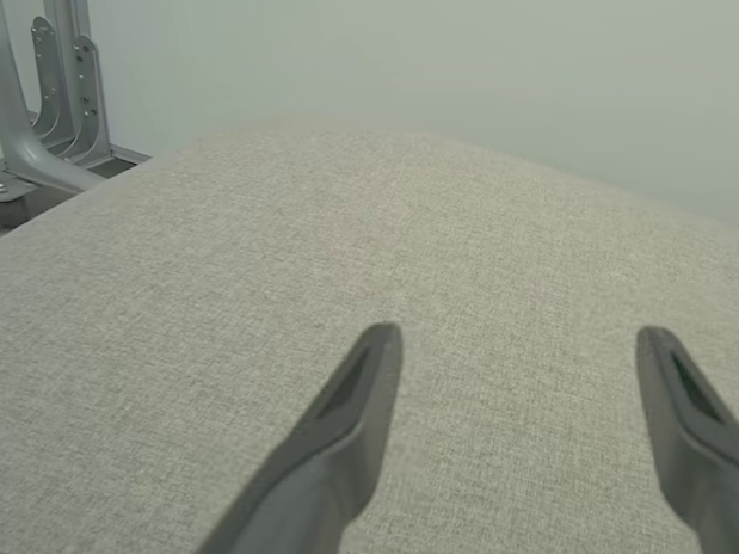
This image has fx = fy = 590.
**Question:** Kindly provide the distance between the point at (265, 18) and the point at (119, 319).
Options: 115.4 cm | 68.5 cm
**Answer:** 68.5 cm

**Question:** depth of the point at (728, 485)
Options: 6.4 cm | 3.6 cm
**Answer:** 6.4 cm

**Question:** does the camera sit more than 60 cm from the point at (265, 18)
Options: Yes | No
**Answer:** Yes

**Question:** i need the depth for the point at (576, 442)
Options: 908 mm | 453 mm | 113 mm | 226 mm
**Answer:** 226 mm

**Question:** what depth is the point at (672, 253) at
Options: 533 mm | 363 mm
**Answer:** 363 mm

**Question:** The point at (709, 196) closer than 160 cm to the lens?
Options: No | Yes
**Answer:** Yes

